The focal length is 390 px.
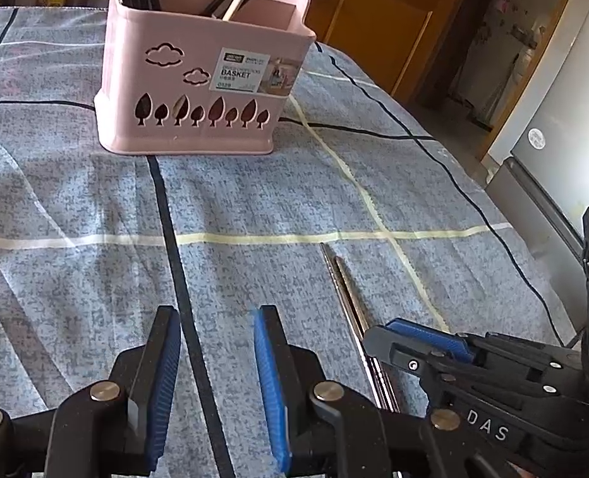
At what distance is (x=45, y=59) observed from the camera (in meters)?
0.303

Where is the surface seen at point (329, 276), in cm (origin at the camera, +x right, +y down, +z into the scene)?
(2.3, 2.5, 25.3)

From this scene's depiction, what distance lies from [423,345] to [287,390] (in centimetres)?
13.4

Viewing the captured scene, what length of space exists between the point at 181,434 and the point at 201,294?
78 millimetres

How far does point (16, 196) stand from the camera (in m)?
0.190

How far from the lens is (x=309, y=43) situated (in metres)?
0.264

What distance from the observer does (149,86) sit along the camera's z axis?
235mm

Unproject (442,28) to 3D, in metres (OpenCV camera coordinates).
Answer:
(0.795, -1.024, 1.651)

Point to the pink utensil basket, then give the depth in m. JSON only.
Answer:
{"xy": [206, 77], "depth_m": 0.250}

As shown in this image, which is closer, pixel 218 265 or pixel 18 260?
pixel 18 260

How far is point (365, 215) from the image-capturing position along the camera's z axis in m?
0.312

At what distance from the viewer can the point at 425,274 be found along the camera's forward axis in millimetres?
291

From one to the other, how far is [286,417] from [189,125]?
9.76 inches

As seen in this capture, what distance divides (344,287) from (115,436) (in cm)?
19.7

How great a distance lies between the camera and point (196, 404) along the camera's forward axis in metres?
0.163

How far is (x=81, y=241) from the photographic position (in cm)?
19.3

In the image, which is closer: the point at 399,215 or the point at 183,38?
the point at 183,38

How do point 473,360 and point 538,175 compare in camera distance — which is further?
point 538,175
